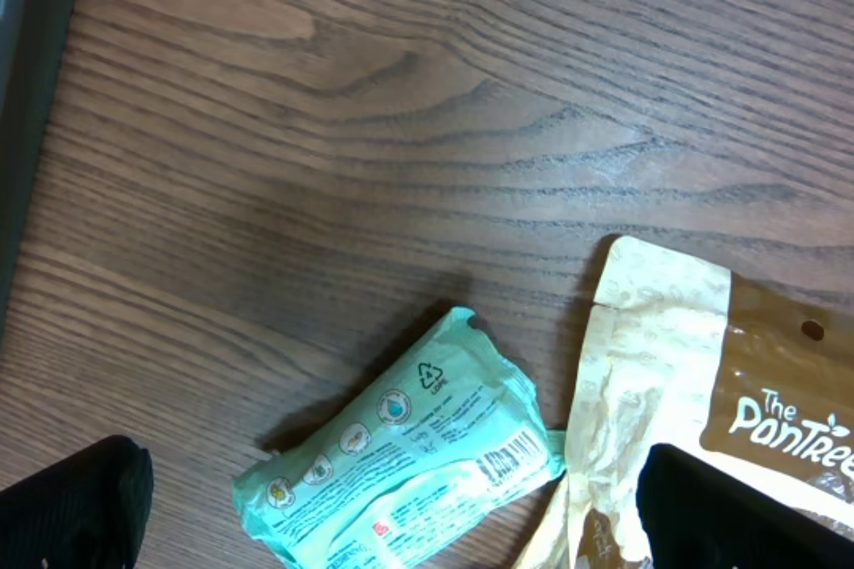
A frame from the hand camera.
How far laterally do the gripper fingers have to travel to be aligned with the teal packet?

1.9 cm right

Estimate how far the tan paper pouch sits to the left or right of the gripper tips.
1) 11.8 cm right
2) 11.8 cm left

1) 11.8 cm right

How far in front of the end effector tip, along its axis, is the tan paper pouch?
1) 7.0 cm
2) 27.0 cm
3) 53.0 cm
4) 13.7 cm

1) 7.0 cm

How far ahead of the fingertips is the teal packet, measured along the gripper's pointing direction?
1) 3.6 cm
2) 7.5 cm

2) 7.5 cm

